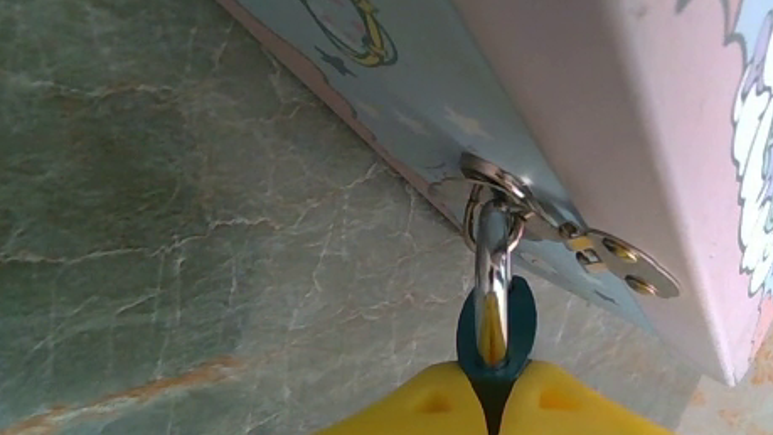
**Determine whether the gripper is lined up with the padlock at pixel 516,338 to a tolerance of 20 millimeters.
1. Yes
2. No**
1.

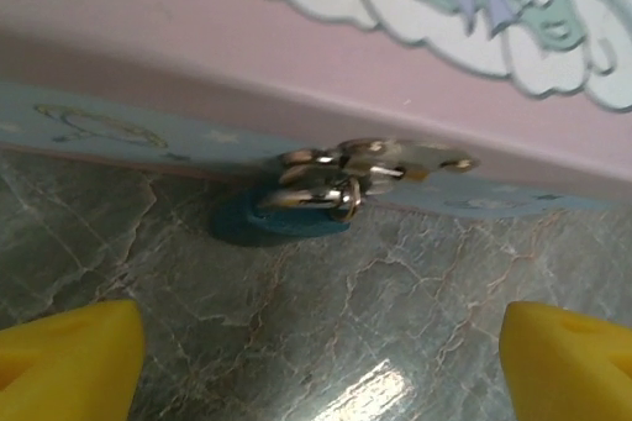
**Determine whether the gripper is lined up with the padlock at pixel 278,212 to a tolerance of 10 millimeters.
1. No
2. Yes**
1.

